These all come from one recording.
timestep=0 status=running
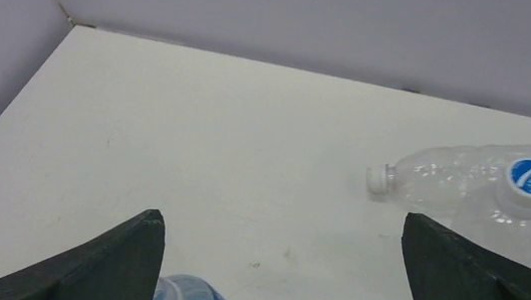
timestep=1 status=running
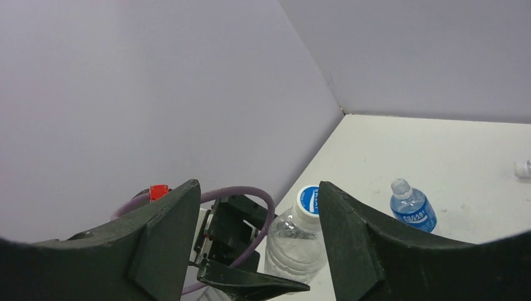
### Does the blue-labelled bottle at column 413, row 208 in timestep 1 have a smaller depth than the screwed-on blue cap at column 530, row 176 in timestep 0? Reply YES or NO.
NO.

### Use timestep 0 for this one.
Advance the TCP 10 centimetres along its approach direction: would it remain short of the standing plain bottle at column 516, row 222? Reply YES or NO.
NO.

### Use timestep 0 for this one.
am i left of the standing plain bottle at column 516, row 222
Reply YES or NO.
YES.

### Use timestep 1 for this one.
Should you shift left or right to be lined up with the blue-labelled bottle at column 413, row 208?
Right.

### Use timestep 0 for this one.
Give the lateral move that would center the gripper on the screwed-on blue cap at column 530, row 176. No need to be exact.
Right by 15 centimetres.

